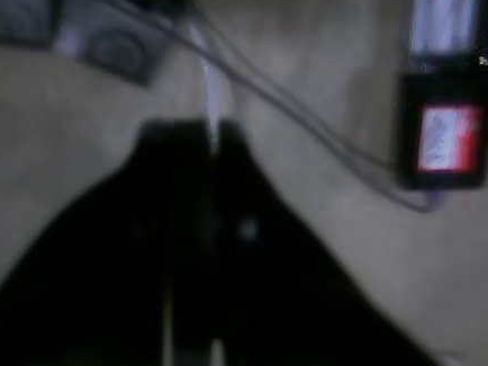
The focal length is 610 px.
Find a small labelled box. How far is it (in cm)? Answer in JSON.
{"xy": [446, 100], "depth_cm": 62.0}
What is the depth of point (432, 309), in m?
0.78
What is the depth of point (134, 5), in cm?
60.7
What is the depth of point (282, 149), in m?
0.70
